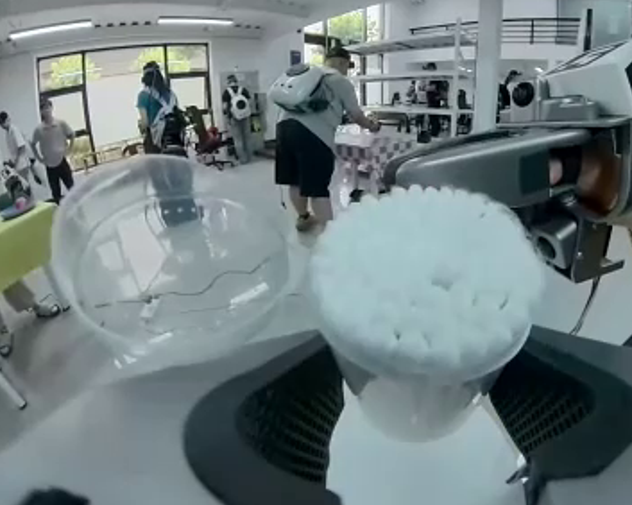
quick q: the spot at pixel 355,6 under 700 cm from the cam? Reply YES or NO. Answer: YES
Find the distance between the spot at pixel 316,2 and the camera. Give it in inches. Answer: 142.2 in
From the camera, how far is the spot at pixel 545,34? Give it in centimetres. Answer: 423.5 cm
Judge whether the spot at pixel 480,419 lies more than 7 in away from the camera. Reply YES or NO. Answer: YES
